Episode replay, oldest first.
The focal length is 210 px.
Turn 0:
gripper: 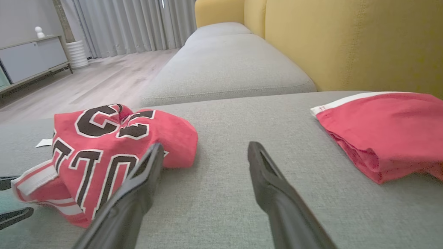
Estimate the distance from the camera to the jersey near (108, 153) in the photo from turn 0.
Approximately 0.18 m.
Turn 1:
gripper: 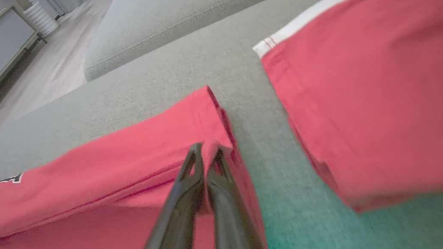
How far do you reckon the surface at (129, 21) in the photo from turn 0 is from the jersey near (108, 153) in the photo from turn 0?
approx 3.84 m
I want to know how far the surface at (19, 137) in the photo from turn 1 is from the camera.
That's 0.29 m.
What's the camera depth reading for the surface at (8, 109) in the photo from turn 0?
Maybe 1.64 m.
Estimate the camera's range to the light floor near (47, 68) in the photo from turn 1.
I'd say 1.74 m.
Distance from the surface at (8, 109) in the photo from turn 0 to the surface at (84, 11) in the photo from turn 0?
My estimate is 2.35 m.
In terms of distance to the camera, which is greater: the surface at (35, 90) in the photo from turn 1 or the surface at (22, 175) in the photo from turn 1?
The surface at (35, 90) in the photo from turn 1.
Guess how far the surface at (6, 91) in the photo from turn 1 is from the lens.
That's 1.87 m.
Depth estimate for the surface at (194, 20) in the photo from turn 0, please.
I'd estimate 3.36 m.
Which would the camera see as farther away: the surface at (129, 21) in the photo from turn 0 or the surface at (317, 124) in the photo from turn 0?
The surface at (129, 21) in the photo from turn 0 sits farther back.
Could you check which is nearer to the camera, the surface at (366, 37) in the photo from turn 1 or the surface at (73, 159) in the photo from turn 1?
Closer: the surface at (366, 37) in the photo from turn 1
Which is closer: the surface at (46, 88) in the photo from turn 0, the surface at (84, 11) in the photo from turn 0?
The surface at (46, 88) in the photo from turn 0 sits closer.
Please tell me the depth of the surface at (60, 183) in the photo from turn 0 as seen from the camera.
I'd estimate 0.18 m.
